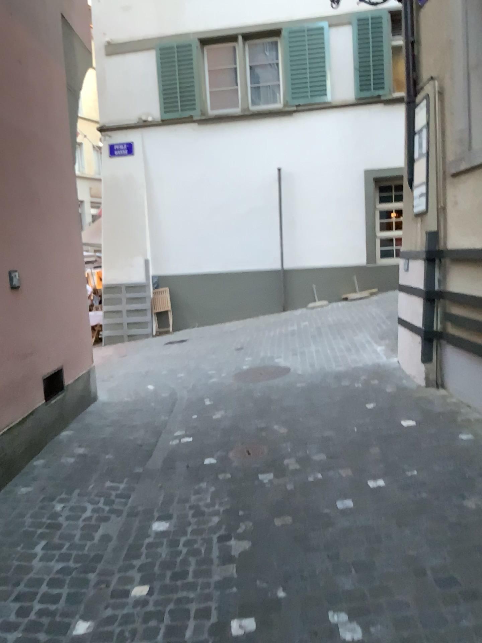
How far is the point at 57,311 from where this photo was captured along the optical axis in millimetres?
4613

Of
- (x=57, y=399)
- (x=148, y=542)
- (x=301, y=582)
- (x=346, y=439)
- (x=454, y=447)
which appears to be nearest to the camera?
(x=301, y=582)

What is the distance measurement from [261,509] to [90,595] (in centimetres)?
106

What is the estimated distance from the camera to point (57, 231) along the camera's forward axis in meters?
4.83

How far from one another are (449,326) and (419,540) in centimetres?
245

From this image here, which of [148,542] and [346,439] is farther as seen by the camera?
[346,439]

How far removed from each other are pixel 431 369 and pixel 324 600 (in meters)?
3.14

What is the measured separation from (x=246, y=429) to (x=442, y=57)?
3.43 m

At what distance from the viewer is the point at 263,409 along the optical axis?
4.93m

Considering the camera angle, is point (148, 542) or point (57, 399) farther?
point (57, 399)

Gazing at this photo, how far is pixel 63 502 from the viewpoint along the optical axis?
330 cm

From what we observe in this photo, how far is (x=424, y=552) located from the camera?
2.52 metres

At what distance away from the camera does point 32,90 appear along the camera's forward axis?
431 cm

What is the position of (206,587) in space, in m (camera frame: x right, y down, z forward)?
(-0.15, 1.23, 2.43)

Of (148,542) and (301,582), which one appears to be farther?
(148,542)

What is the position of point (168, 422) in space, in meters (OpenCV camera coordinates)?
(-0.64, 0.96, 4.83)

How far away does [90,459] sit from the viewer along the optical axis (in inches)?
156

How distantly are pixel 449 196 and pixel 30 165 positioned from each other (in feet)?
11.1

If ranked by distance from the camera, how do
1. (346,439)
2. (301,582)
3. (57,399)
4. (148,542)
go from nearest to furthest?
(301,582), (148,542), (346,439), (57,399)

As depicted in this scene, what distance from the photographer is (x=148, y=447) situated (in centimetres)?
425

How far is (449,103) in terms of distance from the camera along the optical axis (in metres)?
4.35

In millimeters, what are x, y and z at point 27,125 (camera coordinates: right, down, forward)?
(-1616, -1437, 4105)

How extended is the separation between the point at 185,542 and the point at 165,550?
0.11 m
